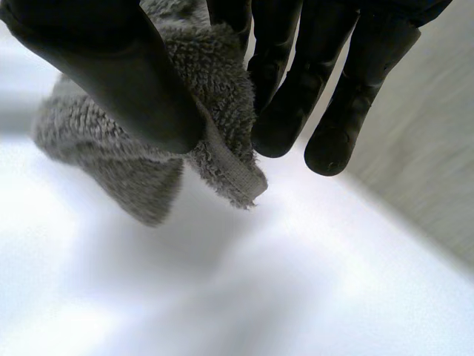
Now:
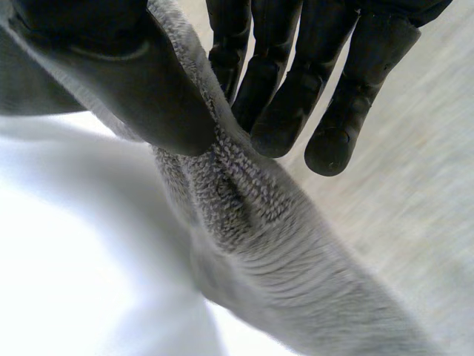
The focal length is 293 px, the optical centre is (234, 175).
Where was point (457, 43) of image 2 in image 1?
out of view
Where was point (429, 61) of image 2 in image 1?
out of view
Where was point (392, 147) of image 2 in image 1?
out of view
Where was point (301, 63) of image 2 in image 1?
on the gripper
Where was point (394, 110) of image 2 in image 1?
out of view
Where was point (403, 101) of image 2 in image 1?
out of view
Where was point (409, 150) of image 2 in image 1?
out of view
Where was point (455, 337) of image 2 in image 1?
out of view
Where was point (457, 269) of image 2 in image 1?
out of view
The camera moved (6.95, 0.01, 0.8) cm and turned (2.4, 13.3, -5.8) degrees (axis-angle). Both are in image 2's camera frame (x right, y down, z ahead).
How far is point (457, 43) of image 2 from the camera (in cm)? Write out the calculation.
Same point in image 1: out of view, so can't triangulate
Depth by eye ≈ 43.6 cm
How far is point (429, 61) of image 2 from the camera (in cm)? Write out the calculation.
Same point in image 1: out of view, so can't triangulate
Depth by eye ≈ 45.6 cm
